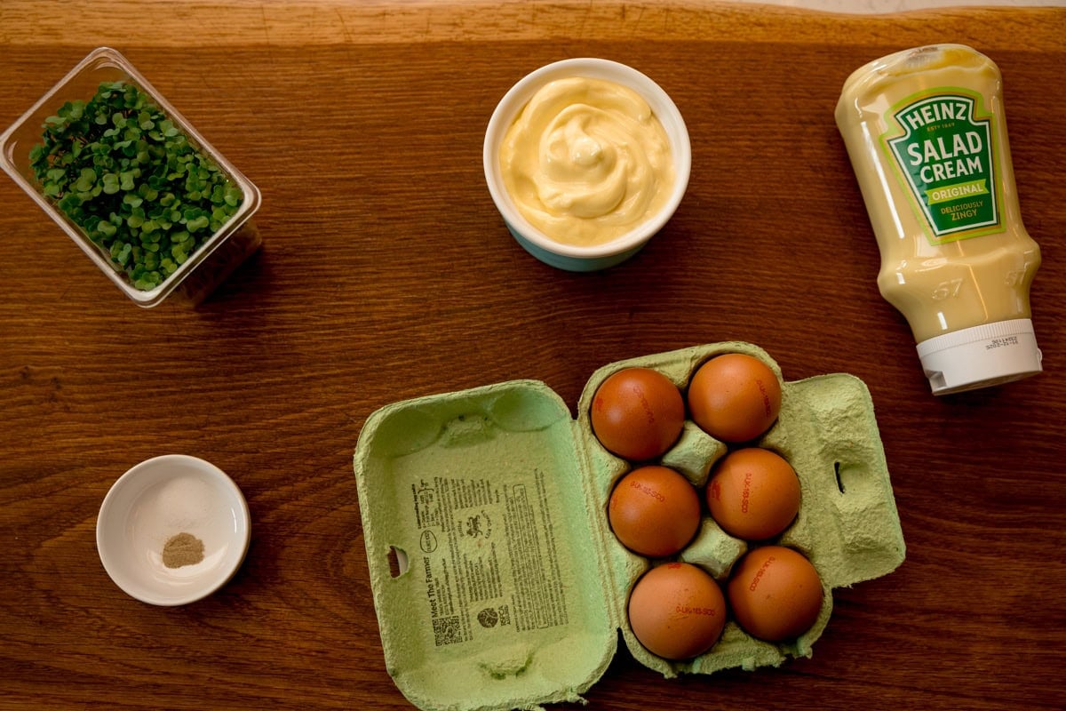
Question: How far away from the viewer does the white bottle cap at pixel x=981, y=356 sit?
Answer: Around 17.9 inches

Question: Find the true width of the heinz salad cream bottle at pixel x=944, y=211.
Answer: Around 2.9 inches

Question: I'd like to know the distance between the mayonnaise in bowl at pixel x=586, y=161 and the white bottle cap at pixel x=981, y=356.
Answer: Around 8.6 inches

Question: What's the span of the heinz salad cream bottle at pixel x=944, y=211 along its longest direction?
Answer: Around 6.8 inches

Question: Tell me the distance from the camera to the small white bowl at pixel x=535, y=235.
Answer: Around 16.9 inches

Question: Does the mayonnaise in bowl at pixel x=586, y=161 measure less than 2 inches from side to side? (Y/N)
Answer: N

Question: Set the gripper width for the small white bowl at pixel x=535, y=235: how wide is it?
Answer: Around 4.0 inches

